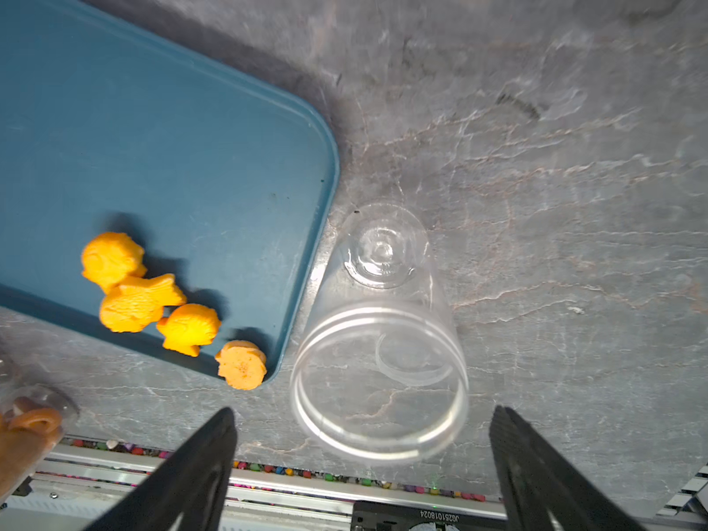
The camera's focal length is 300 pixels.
Is the blue tray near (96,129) inside 40 cm of the manipulator's finger tips? -> yep
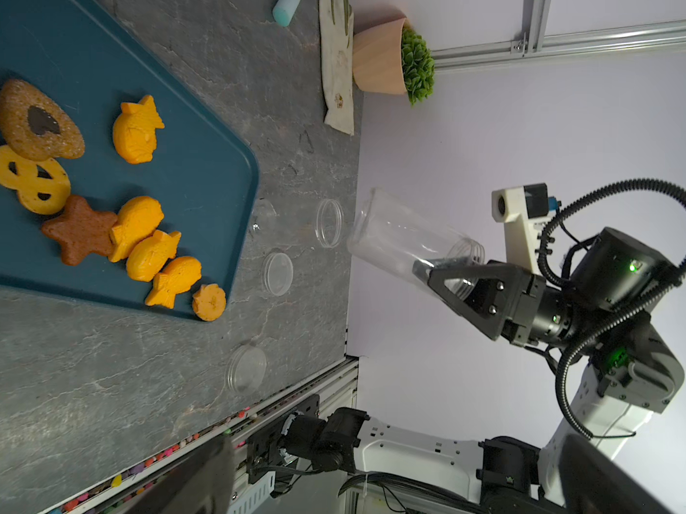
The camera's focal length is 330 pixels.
Is the brown star inside 60 cm of the manipulator's finger tips? -> yep
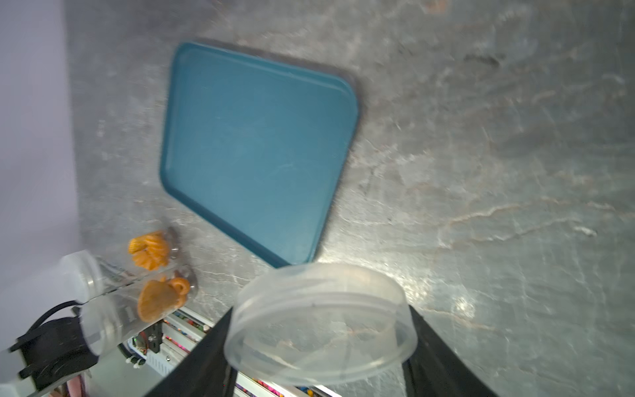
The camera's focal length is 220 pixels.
Is the blue tray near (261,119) inside 15 cm of the manipulator's finger tips? -> nope
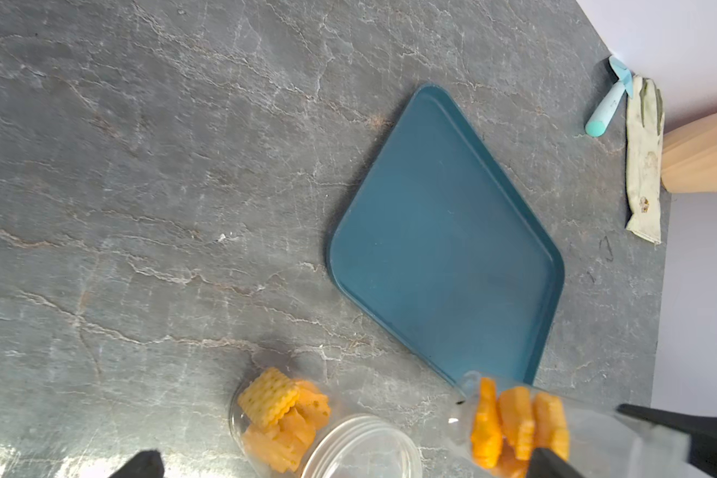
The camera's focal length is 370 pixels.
Is the blue tray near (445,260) inside 22 cm of the manipulator's finger tips? -> nope
